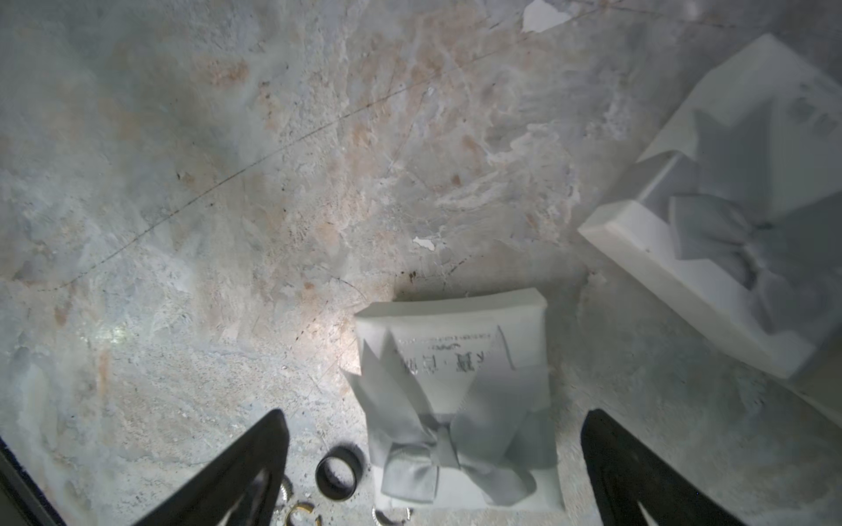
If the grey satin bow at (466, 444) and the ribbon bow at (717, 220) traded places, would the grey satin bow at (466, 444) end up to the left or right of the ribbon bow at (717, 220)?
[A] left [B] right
[B] right
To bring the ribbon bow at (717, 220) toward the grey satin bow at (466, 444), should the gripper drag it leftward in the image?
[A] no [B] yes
[B] yes
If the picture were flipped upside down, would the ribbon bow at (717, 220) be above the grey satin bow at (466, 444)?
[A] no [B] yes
[A] no
